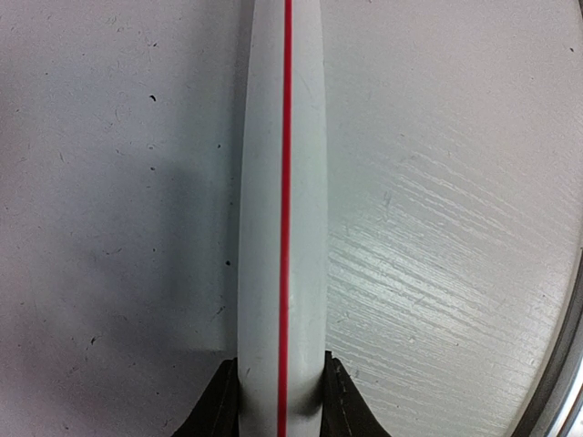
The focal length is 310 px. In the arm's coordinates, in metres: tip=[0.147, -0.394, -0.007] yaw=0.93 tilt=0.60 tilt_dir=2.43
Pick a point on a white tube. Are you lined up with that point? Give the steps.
White tube: at (260, 240)
Spot straight below the gripper: (284, 368)
Error right in the picture ≈ -0.007 m
Error up in the picture ≈ 0.043 m
Picture right, in the arm's axes = (cos(yaw), sin(yaw)) = (cos(0.93), sin(0.93)) = (0.598, 0.802)
Picture up, in the arm's axes = (-sin(yaw), cos(yaw)) = (-0.802, 0.598)
Move = error right × picture right + error up × picture up = -0.007 × (0.598, 0.802) + 0.043 × (-0.802, 0.598) = (-0.039, 0.020) m
New position = tip + move = (0.147, -0.394) + (-0.039, 0.020) = (0.108, -0.374) m
Distance to move = √((-0.039)² + 0.020²) = 0.044 m
Lined up (within 0.02 m)? 0.044 ≥ 0.02, so no
